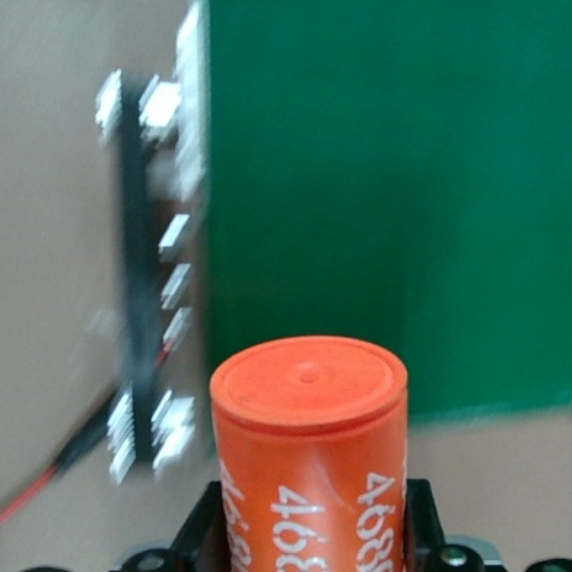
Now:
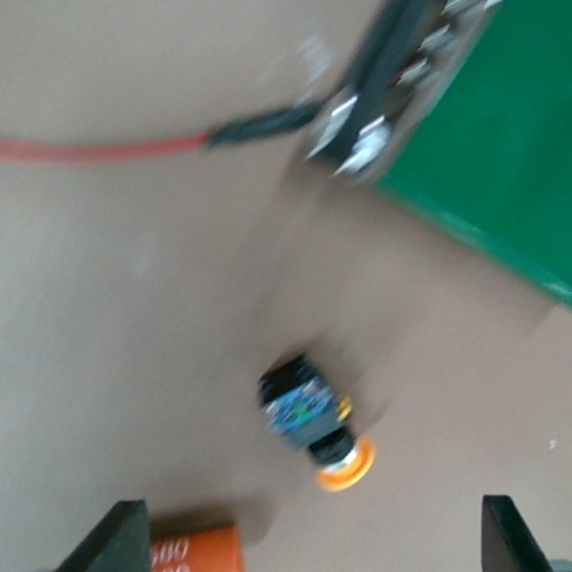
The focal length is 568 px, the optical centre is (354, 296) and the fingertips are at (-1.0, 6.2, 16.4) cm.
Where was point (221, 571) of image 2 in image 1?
out of view
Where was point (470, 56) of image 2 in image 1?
[210, 278]
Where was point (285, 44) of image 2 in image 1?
[74, 334]
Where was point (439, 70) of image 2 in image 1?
[191, 307]
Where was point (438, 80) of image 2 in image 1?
[195, 317]
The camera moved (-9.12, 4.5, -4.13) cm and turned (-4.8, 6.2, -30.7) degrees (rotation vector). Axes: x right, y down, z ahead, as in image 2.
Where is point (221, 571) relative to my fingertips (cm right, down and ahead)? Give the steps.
Same point in image 1: out of view, so can't triangulate
Depth: about 34.4 cm
Right of the camera: about -8.2 cm
Down from the camera: about 16.8 cm
From the fingertips = (right, down, depth) - fingertips = (-8.2, 16.8, 34.4) - (-1.0, 6.2, 16.4) = (-7.2, 10.6, 18.0) cm
Would closing now pinch that exact spot? no
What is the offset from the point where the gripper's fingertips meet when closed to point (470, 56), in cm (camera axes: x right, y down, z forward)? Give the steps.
Same point in image 1: (210, 278)
Lens distortion: small
Corrected for the turn = (210, 278) rotated by (4.8, -6.2, 30.7) degrees = (187, 140)
Shift in x = 187 - 470 = -283 px
Pixels from centre = 187 - 354 = -167 px
Depth = (focal length * move right - pixels from centre * move ahead) / shift = (568 * (-9.12) - (-167) * (-4.13)) / (-283) = (-5180.16 - 689.71) / (-283) = -5869.87 / (-283) = 20.7 cm
Right of the camera = (x - centre x) * depth / focal length = (470 - 354) * 20.7 / 568 = 4.2 cm
Down from the camera = (y - centre y) * depth / focal length = (56 - 296) * 20.7 / 568 = -8.7 cm
From the fingertips = (right, down, depth) - fingertips = (4.2, -8.7, 20.7) - (-1.0, 6.2, 16.4) = (5.2, -14.9, 4.3) cm
Would closing now pinch that exact spot? no
